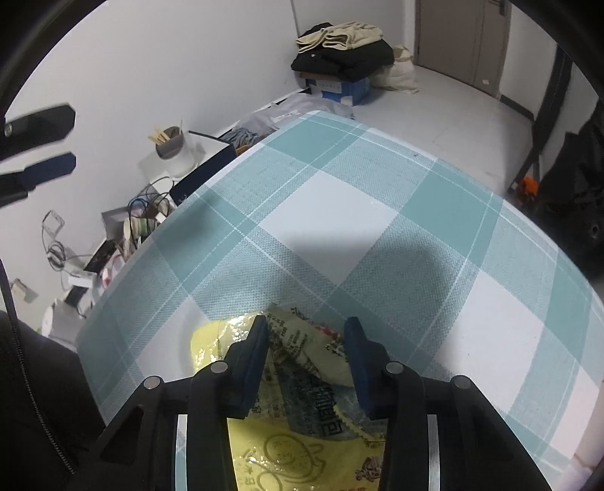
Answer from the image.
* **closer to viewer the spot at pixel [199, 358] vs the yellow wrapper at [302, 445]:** the yellow wrapper at [302, 445]
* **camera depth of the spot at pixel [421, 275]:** 0.131 m
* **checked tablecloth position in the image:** [339, 211]
